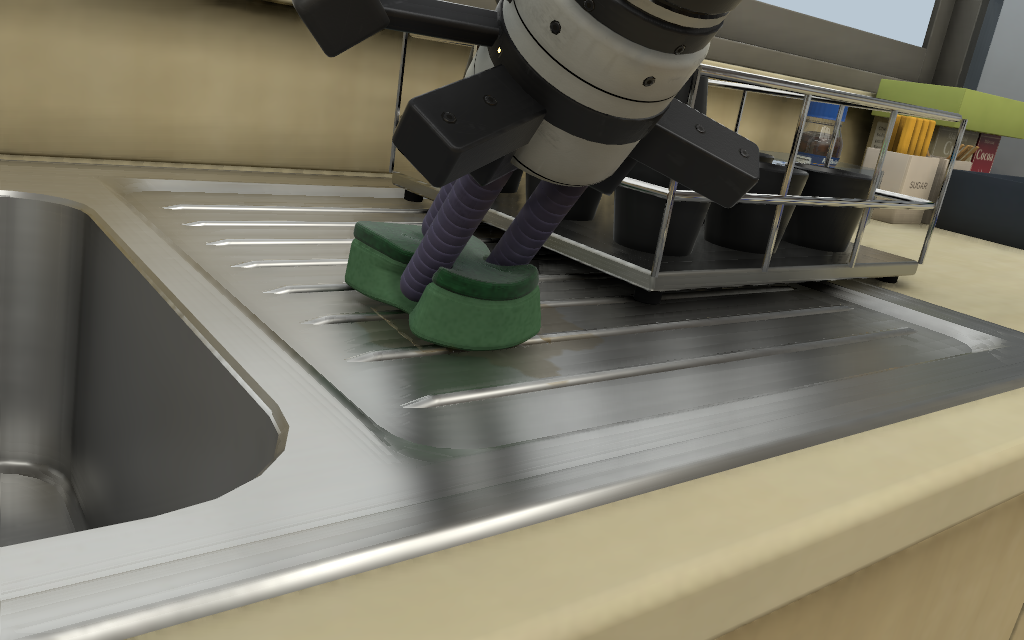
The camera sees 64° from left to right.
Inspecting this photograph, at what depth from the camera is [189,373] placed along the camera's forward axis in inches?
12.62

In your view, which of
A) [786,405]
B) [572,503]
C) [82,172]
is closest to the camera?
[572,503]

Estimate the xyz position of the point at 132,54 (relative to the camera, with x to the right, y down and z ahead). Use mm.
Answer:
(-286, -200, 611)

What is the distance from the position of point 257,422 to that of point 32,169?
387mm

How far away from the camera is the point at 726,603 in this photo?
0.22 meters

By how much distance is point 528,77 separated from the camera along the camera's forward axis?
0.26 m

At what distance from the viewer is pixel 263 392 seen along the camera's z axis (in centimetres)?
26.8

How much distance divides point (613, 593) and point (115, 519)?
1.038 ft

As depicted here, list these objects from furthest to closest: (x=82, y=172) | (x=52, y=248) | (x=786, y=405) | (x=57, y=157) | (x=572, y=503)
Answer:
(x=57, y=157), (x=82, y=172), (x=52, y=248), (x=786, y=405), (x=572, y=503)

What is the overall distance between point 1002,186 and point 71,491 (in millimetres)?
1014

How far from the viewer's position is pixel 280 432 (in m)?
0.25

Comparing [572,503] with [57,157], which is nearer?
[572,503]

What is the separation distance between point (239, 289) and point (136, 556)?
0.22 m

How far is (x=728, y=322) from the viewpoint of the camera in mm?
460

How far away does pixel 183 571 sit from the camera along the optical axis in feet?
0.56

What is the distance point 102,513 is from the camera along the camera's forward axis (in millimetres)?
436

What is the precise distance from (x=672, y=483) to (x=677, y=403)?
0.267ft

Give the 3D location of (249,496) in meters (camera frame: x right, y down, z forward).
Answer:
(-0.067, 0.045, 0.207)

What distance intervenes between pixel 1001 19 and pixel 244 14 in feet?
4.08

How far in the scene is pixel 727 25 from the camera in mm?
1120

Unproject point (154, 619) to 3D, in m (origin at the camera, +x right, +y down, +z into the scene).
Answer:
(-0.071, 0.059, 0.161)

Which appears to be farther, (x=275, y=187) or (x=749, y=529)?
(x=275, y=187)

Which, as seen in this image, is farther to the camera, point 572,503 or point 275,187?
point 275,187
